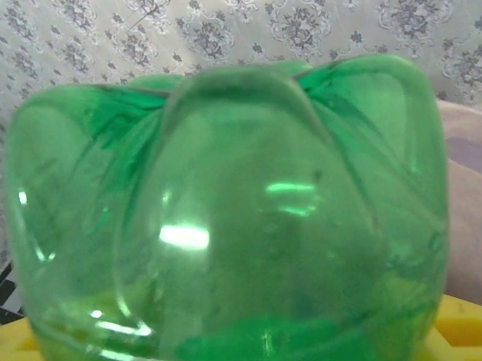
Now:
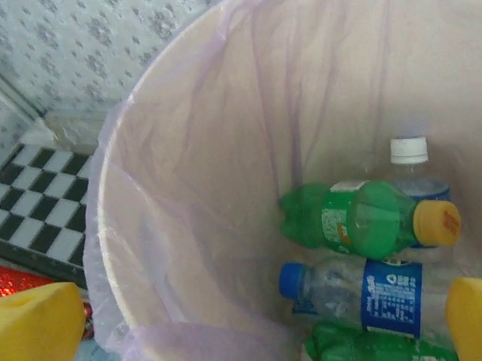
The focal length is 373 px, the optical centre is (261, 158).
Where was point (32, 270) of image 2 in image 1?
hidden
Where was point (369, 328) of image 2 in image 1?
out of view
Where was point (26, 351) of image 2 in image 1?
on the gripper
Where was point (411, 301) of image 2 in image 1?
out of view
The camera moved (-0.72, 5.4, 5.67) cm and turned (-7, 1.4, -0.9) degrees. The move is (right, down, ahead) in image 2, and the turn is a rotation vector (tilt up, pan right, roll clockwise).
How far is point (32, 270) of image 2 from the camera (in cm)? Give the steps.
Same point in image 1: hidden, so can't triangulate
Estimated depth ≈ 49.3 cm
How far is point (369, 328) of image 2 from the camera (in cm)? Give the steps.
Same point in image 1: out of view, so can't triangulate
Estimated depth ≈ 28.0 cm
